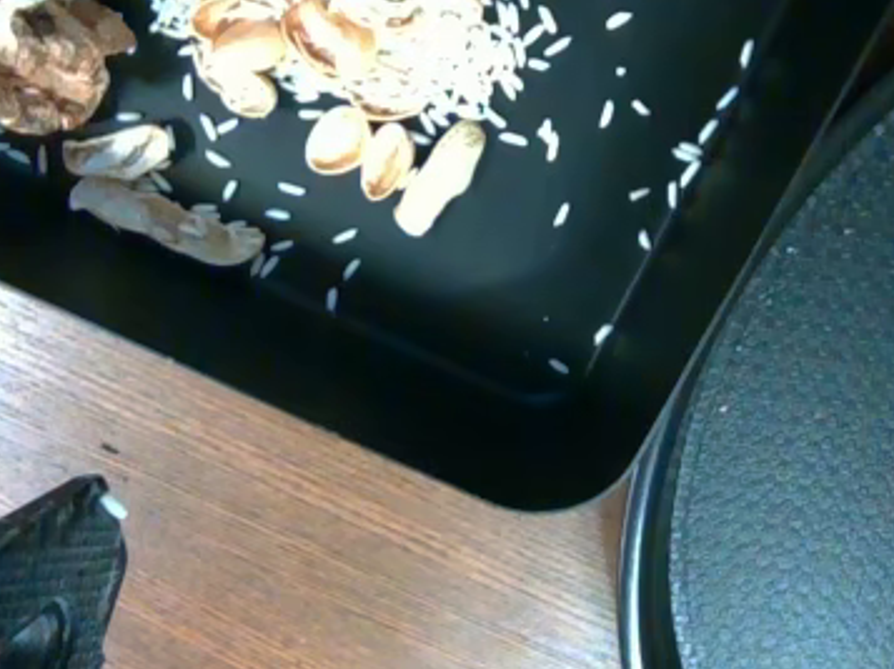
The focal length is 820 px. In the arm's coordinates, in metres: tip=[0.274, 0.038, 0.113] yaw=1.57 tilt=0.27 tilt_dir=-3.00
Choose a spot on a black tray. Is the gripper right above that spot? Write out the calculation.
Black tray: pixel (479, 301)
Going straight down, the gripper lands at: (536, 271)
Offset right in the picture: about -0.015 m
Offset up in the picture: about -0.009 m
Picture right, in the arm's axes = (cos(yaw), sin(yaw)) = (cos(1.57), sin(1.57)) = (0.001, 1.000)
Picture up, in the arm's axes = (-sin(yaw), cos(yaw)) = (-1.000, 0.001)
Move = offset right * picture right + offset up * picture up = -0.015 * (0.001, 1.000) + (-0.009) * (-1.000, 0.001) = (0.009, -0.015) m
Target = tip + move = (0.274, 0.038) + (0.009, -0.015) = (0.283, 0.023) m
Distance to move = sqrt(0.009^2 + (-0.015)^2) = 0.017 m
Lined up (within 0.02 m)? 0.017 < 0.02, so yes
